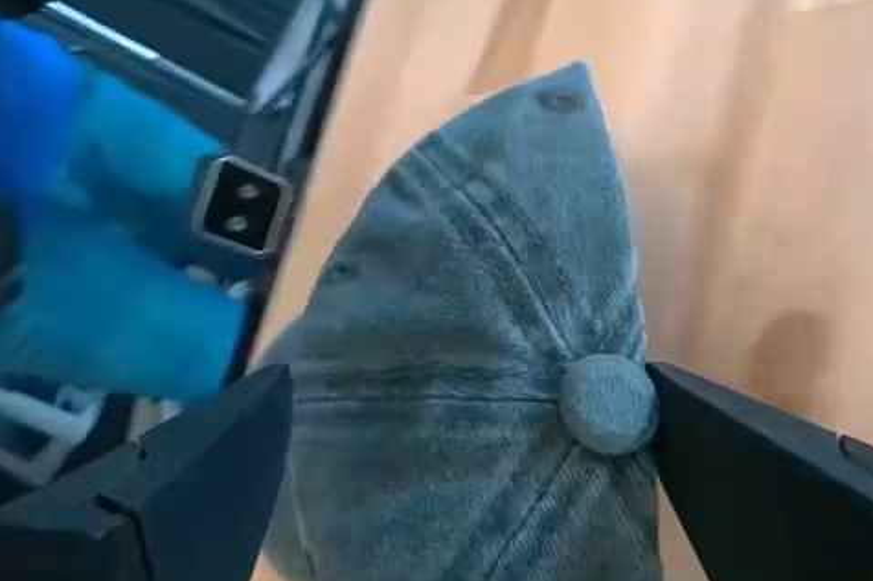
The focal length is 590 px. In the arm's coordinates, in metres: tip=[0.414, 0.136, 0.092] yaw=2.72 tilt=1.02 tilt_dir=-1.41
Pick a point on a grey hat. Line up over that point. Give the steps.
Grey hat: pixel (469, 502)
Spot straight below the gripper: (476, 384)
Offset right in the picture ≈ -0.001 m
Offset up in the picture ≈ -0.020 m
Picture right, in the arm's axes = (cos(yaw), sin(yaw)) = (cos(2.72), sin(2.72)) = (-0.912, 0.409)
Picture up, in the arm's axes = (-sin(yaw), cos(yaw)) = (-0.409, -0.912)
Move = offset right · picture right + offset up · picture up = -0.001 · (-0.912, 0.409) + (-0.020) · (-0.409, -0.912) = (0.009, 0.018) m
Goal = tip + move = (0.414, 0.136) + (0.009, 0.018) = (0.423, 0.154) m
Distance to move = √(0.009² + 0.018²) = 0.02012 m
Lined up before the move (within 0.02 m)? 0.02012 ≥ 0.02, so no
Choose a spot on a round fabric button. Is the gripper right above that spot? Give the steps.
Round fabric button: pixel (607, 390)
Spot straight below the gripper: (476, 384)
Offset right in the picture ≈ 0.023 m
Offset up in the picture ≈ -0.004 m
Picture right, in the arm's axes = (cos(yaw), sin(yaw)) = (cos(2.72), sin(2.72)) = (-0.912, 0.409)
Picture up, in the arm's axes = (-sin(yaw), cos(yaw)) = (-0.409, -0.912)
Move = offset right · picture right + offset up · picture up = 0.023 · (-0.912, 0.409) + (-0.004) · (-0.409, -0.912) = (-0.019, 0.013) m
Goal = tip + move = (0.414, 0.136) + (-0.019, 0.013) = (0.395, 0.149) m
Distance to move = √((-0.019)² + 0.013²) = 0.023 m
Lined up (within 0.02 m)? 0.023 ≥ 0.02, so no
